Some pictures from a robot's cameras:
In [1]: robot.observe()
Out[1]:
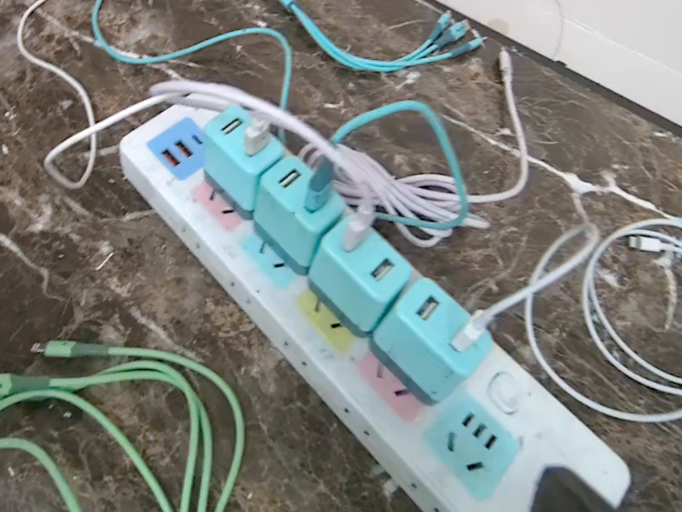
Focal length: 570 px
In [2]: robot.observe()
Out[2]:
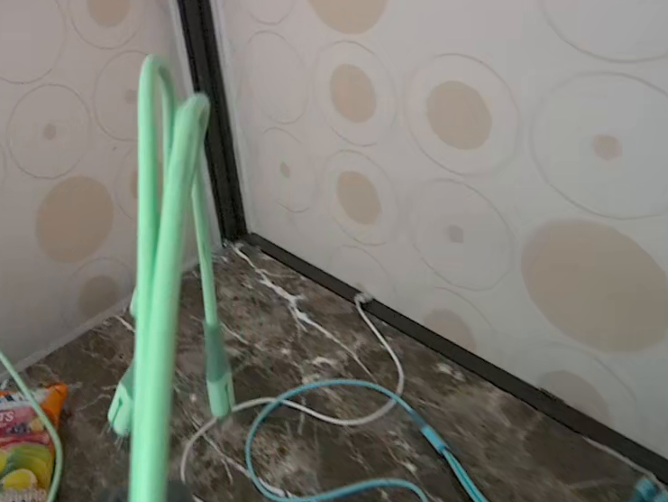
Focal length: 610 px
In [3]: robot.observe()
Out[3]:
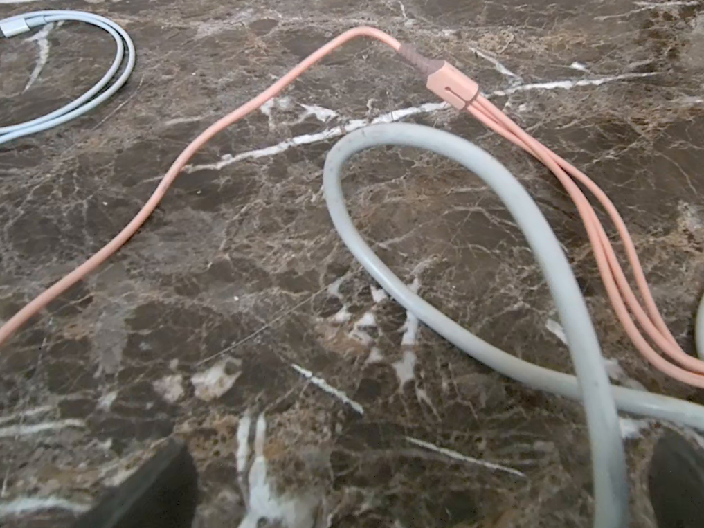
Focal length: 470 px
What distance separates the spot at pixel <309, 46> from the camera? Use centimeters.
26.8 cm.
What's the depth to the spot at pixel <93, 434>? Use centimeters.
17.4 cm.
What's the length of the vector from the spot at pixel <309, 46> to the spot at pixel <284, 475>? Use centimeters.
21.0 cm.
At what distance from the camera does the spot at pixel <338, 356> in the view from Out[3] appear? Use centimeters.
17.8 cm.
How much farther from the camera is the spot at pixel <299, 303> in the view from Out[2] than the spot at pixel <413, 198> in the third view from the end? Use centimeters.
34.7 cm.
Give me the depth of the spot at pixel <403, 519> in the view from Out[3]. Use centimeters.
15.2 cm.
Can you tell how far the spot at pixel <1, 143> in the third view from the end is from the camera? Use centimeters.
33.5 cm.
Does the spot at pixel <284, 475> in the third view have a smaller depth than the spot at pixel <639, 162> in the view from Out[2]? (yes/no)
Yes.
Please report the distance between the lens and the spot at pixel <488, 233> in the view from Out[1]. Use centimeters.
38.8 cm.
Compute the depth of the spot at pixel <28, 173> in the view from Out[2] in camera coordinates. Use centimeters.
62.6 cm.
